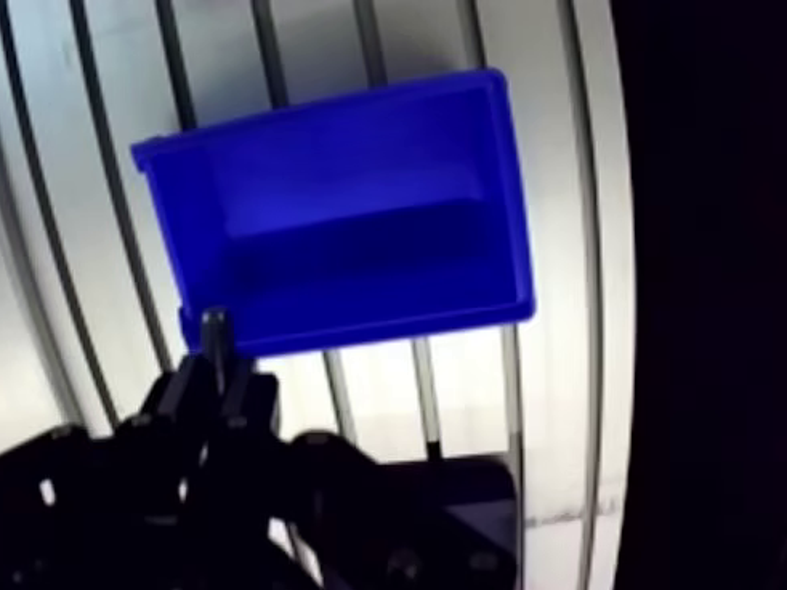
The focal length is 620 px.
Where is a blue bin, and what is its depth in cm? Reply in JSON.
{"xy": [339, 201], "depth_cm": 30.7}
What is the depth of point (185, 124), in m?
0.307
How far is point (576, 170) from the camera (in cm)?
29.0
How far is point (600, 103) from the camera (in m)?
0.275
